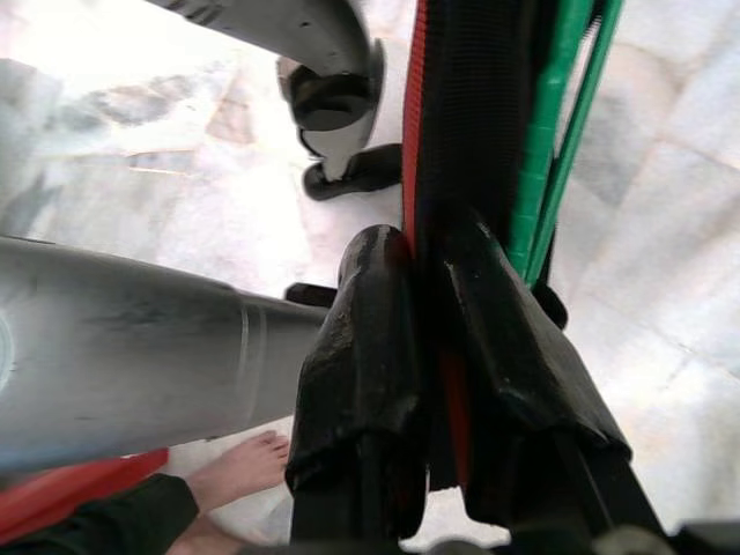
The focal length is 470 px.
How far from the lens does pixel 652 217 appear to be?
71.6 centimetres

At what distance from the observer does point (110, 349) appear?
0.19 meters

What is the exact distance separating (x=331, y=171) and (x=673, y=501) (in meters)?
0.68

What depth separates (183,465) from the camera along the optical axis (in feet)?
2.73

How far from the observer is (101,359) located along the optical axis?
7.36 inches

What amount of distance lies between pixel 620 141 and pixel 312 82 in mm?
561

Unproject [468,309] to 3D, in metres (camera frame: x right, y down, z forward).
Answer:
(0.014, 0.005, 0.066)

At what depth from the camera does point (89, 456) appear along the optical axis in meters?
0.20

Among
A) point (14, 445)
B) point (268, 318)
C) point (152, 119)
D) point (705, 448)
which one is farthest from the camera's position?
point (152, 119)

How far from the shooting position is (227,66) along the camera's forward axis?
0.87 meters

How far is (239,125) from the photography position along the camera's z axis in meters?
0.85

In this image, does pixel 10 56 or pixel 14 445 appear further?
pixel 10 56

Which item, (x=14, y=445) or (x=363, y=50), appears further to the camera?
(x=363, y=50)

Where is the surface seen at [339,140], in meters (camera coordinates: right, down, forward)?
(-0.032, -0.140, 0.496)

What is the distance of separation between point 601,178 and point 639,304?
20.6 centimetres

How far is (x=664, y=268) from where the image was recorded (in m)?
0.70

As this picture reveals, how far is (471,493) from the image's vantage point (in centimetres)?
7.3

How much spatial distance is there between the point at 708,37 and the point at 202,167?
2.856 ft

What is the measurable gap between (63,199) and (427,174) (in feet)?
3.44

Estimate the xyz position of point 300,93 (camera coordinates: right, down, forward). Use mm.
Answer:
(-62, -160, 416)

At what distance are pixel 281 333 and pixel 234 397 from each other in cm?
4.4

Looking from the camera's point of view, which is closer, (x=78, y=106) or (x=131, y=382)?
(x=131, y=382)

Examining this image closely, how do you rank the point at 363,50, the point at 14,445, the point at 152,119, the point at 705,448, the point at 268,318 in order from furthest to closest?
the point at 152,119, the point at 705,448, the point at 363,50, the point at 268,318, the point at 14,445
